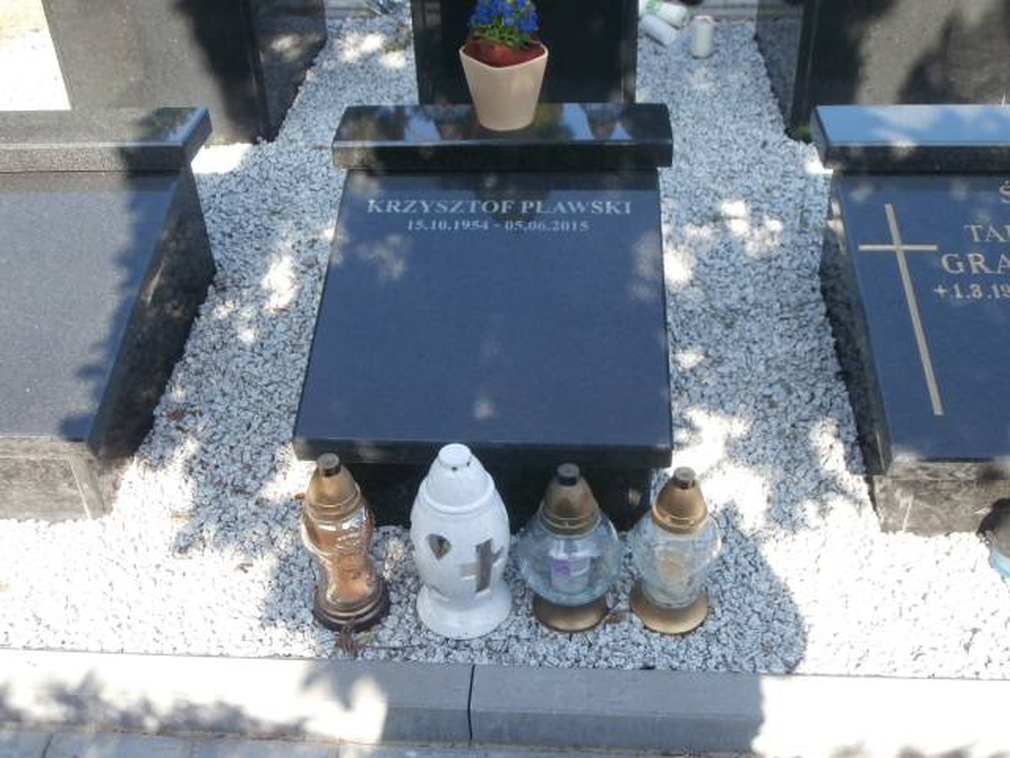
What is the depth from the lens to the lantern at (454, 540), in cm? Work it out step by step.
Edges: (457, 442), (463, 640)
Physical span across the line of sight ≈ 29.3 cm
Span in pixels = √((463 − 457)² + (640 − 442)²) = 198 px
Focal length ≈ 1110 px
Depth = focal length × physical span ÷ span in pixels = 1110 × 29.3 ÷ 198 = 164.3 cm
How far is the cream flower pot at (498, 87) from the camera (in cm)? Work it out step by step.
Edges: (459, 54), (548, 54)
Physical span across the line of sight ≈ 17.2 cm
Span in pixels = 548 − 459 = 89 px
Depth = focal length × physical span ÷ span in pixels = 1110 × 17.2 ÷ 89 = 214.5 cm
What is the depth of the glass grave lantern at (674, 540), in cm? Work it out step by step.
Edges: (676, 467), (682, 634)
Physical span across the line of sight ≈ 24.5 cm
Span in pixels = √((682 − 676)² + (634 − 467)²) = 167 px
Depth = focal length × physical span ÷ span in pixels = 1110 × 24.5 ÷ 167 = 162.8 cm
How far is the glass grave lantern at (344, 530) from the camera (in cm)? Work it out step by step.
Edges: (327, 453), (356, 631)
Physical span across the line of sight ≈ 26.8 cm
Span in pixels = √((356 − 327)² + (631 − 453)²) = 180 px
Depth = focal length × physical span ÷ span in pixels = 1110 × 26.8 ÷ 180 = 165.3 cm
